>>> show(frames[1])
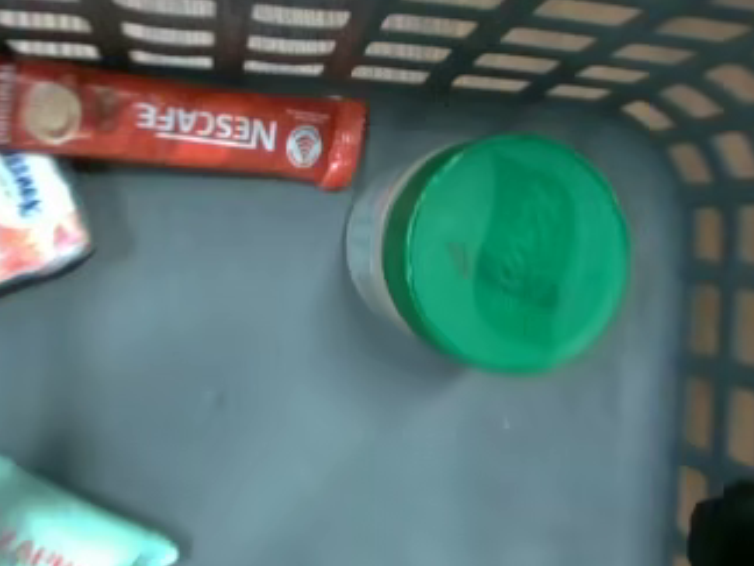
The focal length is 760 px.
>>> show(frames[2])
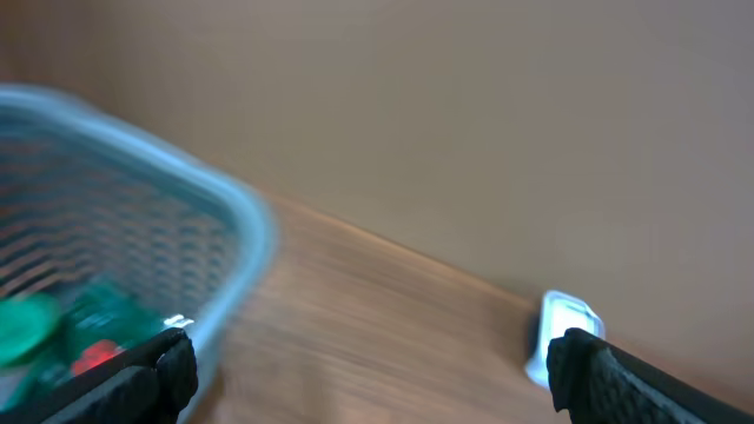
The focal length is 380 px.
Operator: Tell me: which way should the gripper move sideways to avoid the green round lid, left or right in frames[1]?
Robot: Left
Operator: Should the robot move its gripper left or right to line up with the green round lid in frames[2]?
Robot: Left
